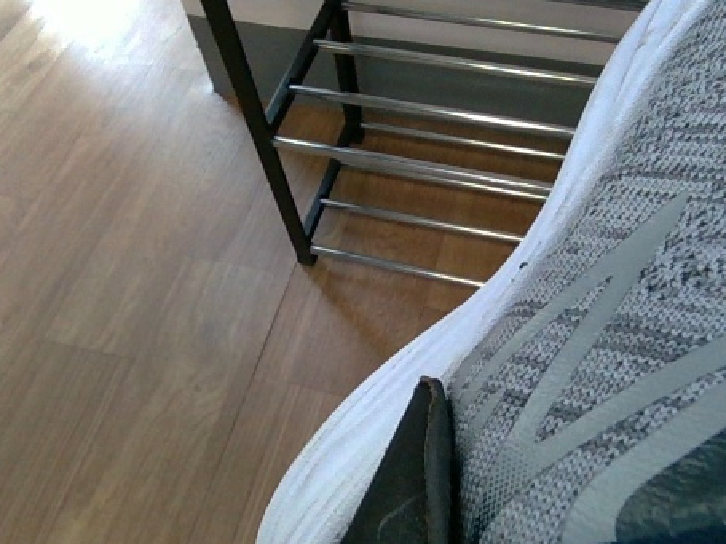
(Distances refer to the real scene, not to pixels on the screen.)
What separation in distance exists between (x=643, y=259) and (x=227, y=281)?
26.10 inches

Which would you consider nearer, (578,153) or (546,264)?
(546,264)

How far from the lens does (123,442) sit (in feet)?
2.105

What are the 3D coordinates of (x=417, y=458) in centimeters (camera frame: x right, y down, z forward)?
(0.7, 2.3, 7.8)

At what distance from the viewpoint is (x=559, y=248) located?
10.3 centimetres

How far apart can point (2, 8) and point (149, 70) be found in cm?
34.6

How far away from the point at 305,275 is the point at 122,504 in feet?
0.948

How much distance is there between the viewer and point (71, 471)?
24.92 inches

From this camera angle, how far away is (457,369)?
0.109 m

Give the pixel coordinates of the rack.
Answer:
[425,112]

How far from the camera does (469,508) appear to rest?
73 mm

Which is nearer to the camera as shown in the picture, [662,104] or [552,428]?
[552,428]

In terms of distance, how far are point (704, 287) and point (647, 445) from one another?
2.3cm

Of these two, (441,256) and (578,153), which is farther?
(441,256)

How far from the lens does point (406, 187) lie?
75.1 cm

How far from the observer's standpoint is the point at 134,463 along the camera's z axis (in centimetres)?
63.0

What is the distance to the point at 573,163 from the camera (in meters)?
0.136

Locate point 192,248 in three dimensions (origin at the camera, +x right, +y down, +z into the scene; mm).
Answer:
(-198, -28, 752)
